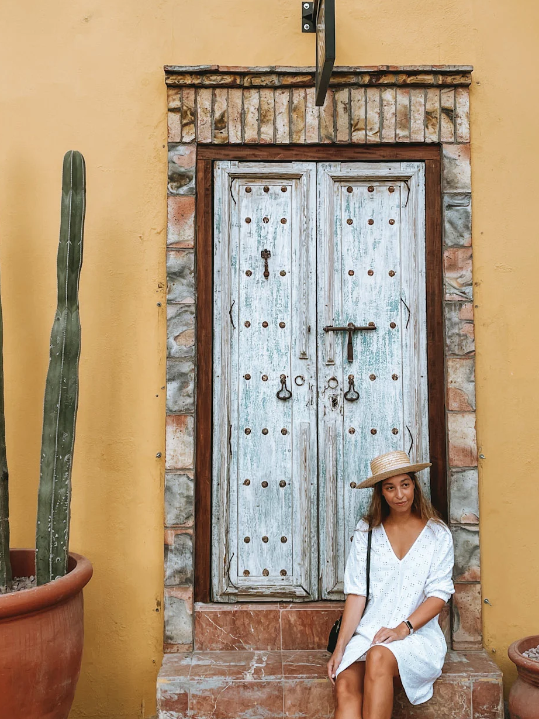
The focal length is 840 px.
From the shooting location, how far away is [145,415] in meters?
3.88

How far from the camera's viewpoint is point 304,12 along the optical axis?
386 cm

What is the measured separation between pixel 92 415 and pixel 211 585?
3.13ft

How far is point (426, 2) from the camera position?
3906 millimetres

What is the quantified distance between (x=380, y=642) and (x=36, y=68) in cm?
294

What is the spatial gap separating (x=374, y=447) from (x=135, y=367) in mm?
1168

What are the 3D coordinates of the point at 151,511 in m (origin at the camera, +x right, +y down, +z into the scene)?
(-0.54, 0.69, 3.88)

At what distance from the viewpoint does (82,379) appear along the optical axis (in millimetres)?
3870

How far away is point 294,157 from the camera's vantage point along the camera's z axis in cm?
391

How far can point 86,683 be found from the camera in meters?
3.86

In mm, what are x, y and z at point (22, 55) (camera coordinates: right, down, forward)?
(-1168, -1436, 3867)

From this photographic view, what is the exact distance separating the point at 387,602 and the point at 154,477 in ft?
3.83

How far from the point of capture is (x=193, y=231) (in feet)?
12.6

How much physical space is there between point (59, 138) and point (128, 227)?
0.54m

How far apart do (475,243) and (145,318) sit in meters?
1.58

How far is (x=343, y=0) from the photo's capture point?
3.91 metres

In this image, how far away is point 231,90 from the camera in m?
3.86

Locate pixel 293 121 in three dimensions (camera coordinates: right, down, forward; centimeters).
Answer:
(11, -111, 385)
